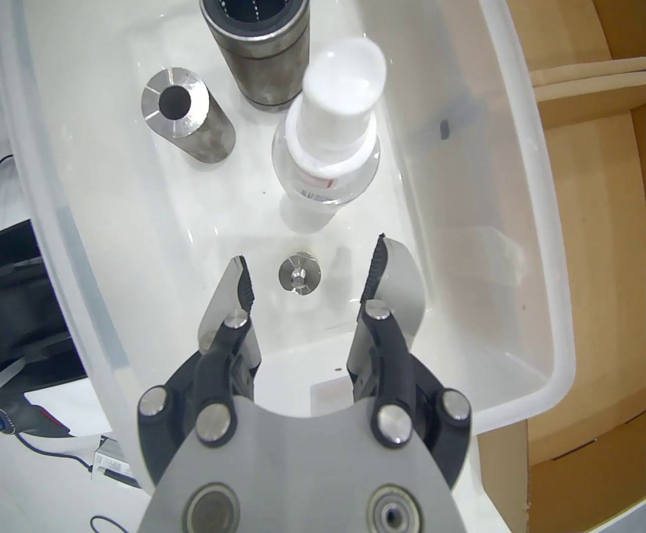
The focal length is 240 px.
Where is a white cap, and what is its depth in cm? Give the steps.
Location: (330, 124)
Opposite edges: (324, 177), (345, 39)
Size in the image = √((345 - 324)² + (177 - 39)²) = 140 px
Real size ≈ 3.1 cm
Depth = focal length · real size / size in the image = 240 · 3.1 / 140 = 5.3 cm
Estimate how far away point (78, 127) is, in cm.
17.2
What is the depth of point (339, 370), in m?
0.194
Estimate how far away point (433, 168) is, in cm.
14.4
